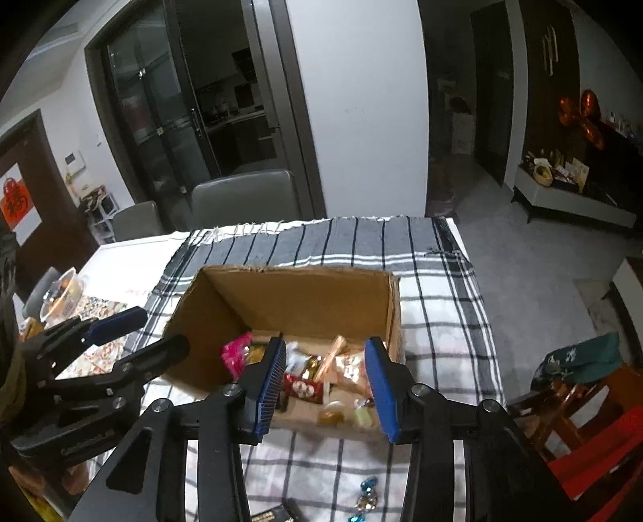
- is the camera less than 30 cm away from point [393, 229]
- Nope
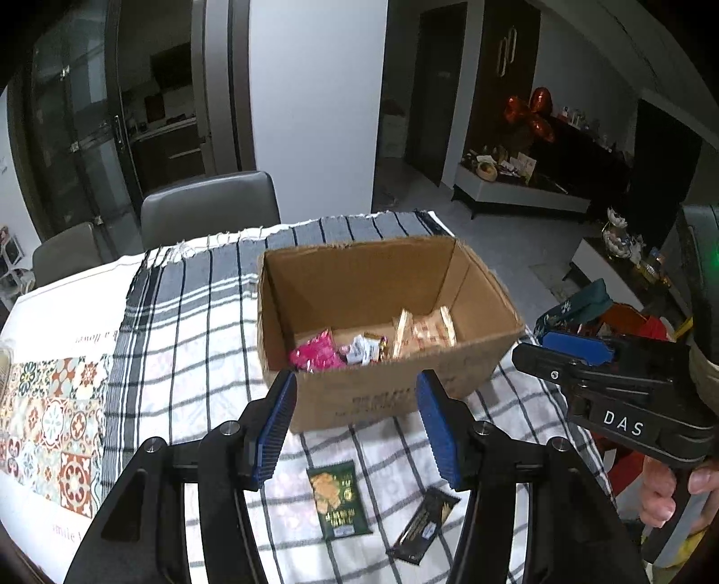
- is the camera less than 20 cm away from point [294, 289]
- Nope
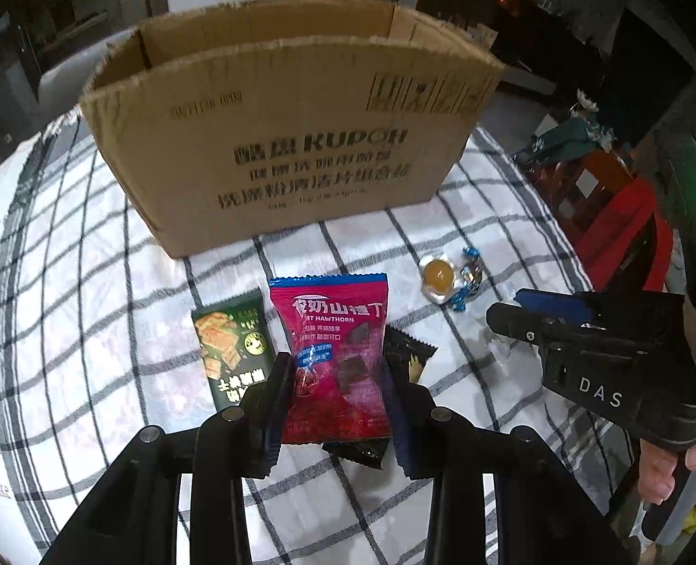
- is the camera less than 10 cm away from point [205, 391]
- Nope
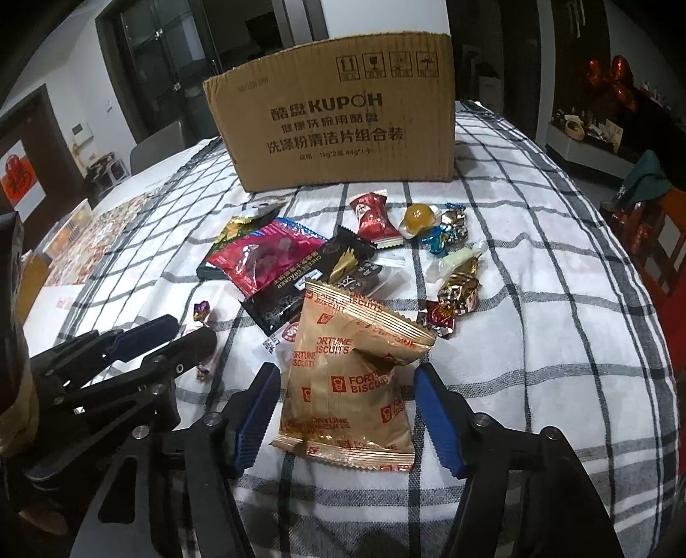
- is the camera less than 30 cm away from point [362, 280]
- Yep
